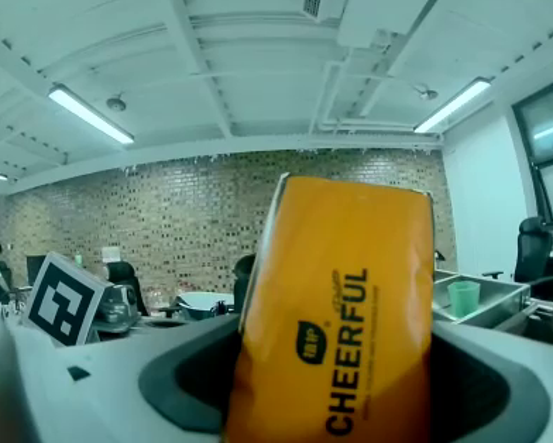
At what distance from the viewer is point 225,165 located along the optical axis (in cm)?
298.0

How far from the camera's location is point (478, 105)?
5.528ft

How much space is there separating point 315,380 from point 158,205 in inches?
134.36

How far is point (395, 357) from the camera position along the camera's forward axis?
7.2 cm

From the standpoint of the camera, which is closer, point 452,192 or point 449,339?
point 449,339

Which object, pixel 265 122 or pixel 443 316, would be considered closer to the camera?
pixel 443 316

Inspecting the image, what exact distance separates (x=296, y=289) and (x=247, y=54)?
88.93 inches

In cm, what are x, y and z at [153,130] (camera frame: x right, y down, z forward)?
(-180.7, -124.7, 282.4)

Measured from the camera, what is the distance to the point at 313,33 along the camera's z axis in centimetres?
140.4

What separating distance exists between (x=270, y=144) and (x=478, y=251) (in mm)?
3382

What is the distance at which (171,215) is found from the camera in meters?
2.996

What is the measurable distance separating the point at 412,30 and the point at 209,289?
3.584m

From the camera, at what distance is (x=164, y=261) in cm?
297.0

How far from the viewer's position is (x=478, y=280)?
1.194 ft

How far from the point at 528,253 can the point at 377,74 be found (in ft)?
7.597

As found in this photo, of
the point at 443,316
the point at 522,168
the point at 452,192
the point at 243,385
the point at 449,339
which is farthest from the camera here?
the point at 452,192

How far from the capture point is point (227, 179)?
2.964 metres

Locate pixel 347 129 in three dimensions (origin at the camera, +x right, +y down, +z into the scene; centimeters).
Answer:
(90.1, -123.8, 253.9)

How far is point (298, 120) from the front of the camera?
2.912 m

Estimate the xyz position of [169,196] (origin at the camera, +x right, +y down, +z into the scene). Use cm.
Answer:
(-152.8, -33.6, 301.1)

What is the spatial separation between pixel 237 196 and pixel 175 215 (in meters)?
0.927

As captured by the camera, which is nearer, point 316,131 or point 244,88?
point 244,88

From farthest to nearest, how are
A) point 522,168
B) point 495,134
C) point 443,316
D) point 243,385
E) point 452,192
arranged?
point 452,192 > point 495,134 > point 522,168 > point 443,316 > point 243,385
